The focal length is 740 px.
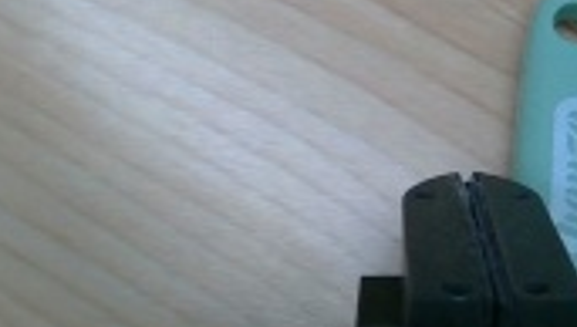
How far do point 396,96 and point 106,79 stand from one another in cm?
4.8

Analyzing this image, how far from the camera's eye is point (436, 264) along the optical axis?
77 millimetres

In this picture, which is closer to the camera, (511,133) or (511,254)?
(511,254)

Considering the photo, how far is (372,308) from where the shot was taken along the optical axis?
83 millimetres

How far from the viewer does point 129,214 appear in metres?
0.119

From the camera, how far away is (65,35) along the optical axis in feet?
0.426

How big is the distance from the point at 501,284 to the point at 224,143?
0.195 ft

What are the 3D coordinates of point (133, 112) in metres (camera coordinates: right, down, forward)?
(-0.024, -0.008, 0.124)

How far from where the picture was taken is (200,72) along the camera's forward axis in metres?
0.126

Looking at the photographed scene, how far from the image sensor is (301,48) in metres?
0.125

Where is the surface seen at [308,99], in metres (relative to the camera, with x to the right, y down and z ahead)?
(0.004, -0.010, 0.122)

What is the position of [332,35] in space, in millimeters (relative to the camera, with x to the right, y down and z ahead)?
(8, -22, 125)

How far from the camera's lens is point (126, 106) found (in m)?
0.125

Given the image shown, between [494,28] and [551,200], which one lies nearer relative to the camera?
[551,200]

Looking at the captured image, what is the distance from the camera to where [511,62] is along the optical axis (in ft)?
0.396

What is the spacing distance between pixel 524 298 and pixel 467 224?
0.66 inches

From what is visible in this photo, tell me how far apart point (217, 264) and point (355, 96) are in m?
0.035

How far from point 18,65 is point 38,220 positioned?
27 mm

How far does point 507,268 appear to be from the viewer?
73 millimetres
